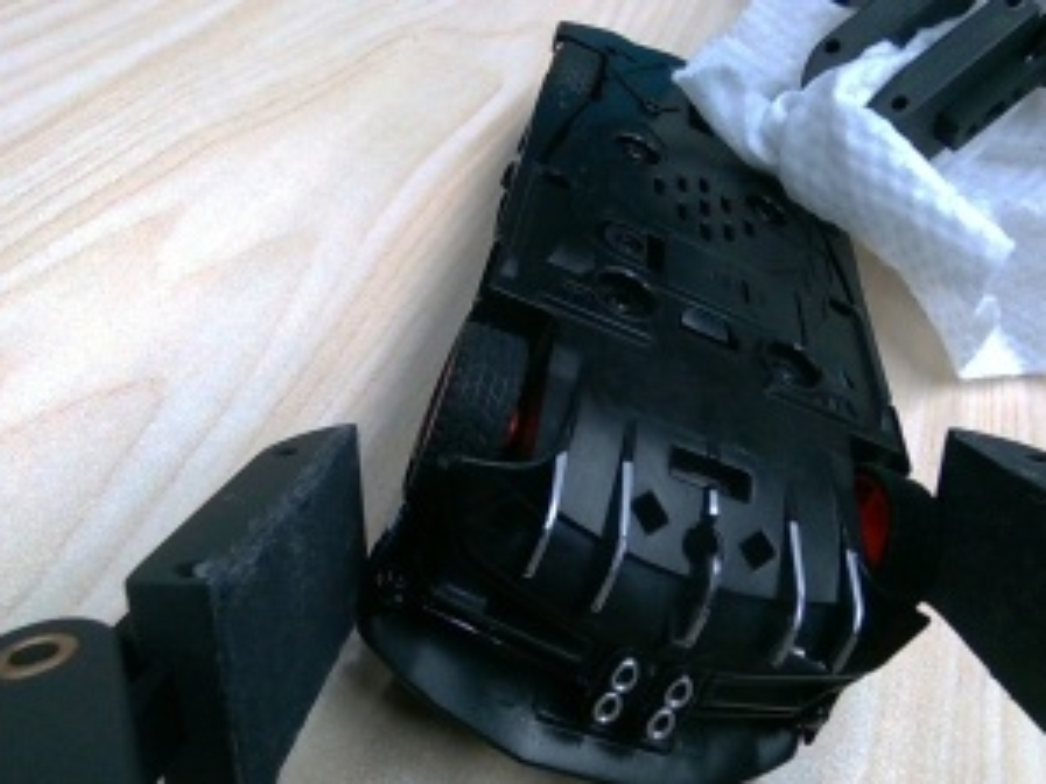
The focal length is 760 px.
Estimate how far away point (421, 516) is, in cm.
8.3
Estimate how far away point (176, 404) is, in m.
0.121
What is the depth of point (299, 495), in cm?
7.5
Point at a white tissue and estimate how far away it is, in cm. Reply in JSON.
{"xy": [1040, 183], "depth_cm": 16.2}
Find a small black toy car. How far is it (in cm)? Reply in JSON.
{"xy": [634, 600], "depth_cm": 7.6}
